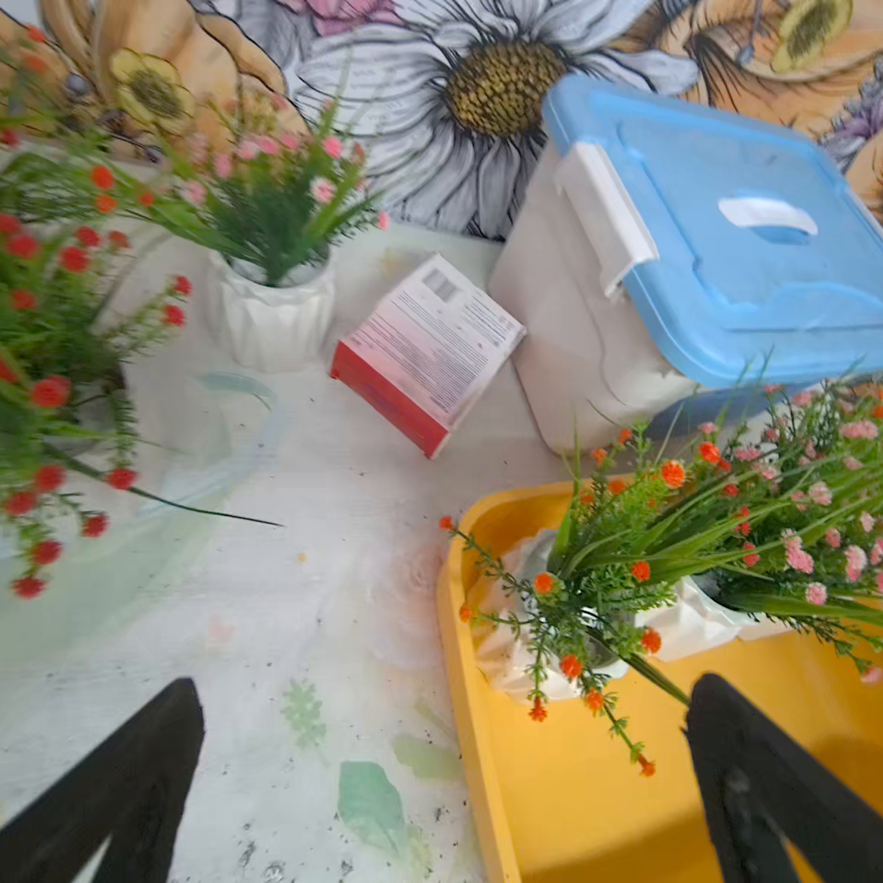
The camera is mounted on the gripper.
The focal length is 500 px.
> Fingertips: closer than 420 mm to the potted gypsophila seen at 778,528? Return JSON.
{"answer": true}
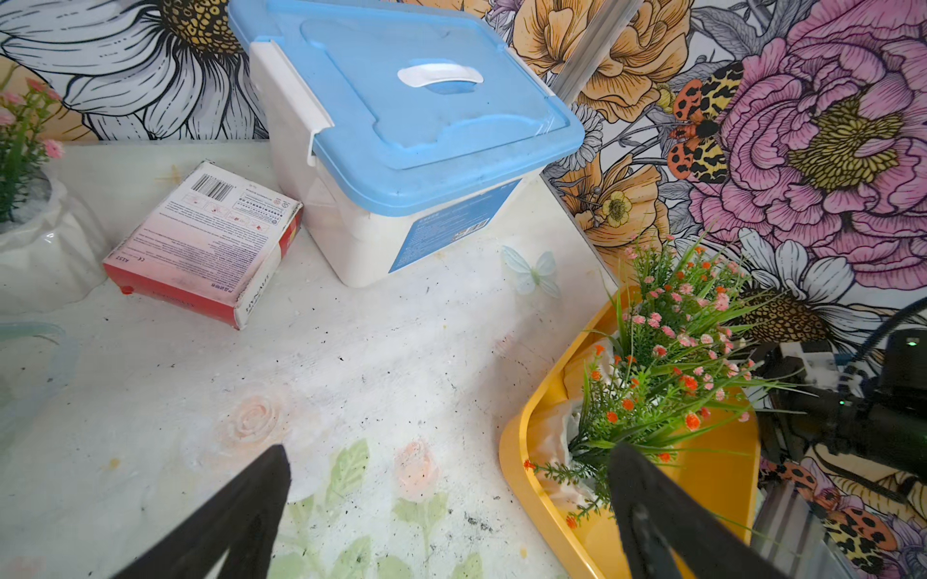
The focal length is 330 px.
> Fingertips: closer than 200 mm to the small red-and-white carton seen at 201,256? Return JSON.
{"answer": false}
